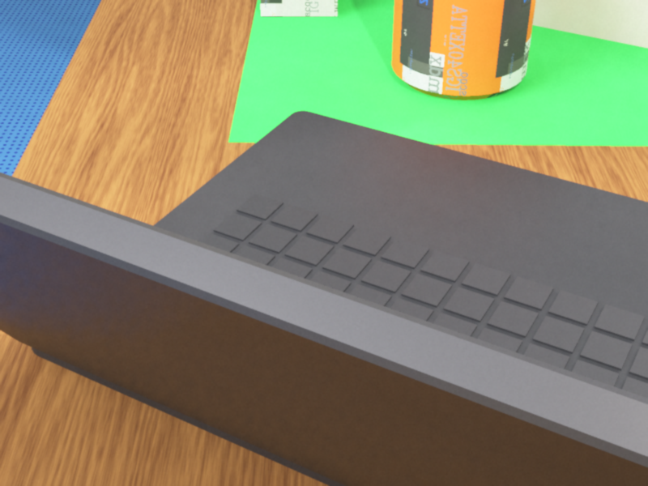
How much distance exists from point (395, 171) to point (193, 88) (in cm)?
16.5

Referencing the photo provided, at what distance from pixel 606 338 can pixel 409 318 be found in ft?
0.87

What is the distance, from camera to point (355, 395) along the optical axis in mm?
154

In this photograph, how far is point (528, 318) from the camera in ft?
1.25

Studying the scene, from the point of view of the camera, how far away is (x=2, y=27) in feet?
8.83

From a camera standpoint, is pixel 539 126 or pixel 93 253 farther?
pixel 539 126

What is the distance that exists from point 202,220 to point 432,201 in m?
0.11

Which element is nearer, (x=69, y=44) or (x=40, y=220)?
(x=40, y=220)

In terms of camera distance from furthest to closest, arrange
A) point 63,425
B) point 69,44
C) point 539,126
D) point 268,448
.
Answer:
1. point 69,44
2. point 539,126
3. point 63,425
4. point 268,448

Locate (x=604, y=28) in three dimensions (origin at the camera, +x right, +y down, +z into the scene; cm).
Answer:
(18.7, -14.3, 63.0)

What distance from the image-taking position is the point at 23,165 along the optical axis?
0.50m

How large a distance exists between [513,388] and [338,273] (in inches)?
11.34

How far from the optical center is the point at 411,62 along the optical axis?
55.8 cm

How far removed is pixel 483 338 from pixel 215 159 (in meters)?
0.20

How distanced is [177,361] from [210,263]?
0.08m

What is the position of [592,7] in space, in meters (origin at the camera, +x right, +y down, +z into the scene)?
(0.178, -0.156, 0.627)

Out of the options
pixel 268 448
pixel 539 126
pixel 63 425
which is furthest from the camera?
pixel 539 126

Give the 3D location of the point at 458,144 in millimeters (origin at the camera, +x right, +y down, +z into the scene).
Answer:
(74, -54, 521)

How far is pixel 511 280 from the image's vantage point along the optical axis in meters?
0.40

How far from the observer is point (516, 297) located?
392 millimetres

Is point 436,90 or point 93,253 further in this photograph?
point 436,90

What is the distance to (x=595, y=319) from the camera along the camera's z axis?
382 mm

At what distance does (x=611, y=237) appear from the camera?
0.43 metres
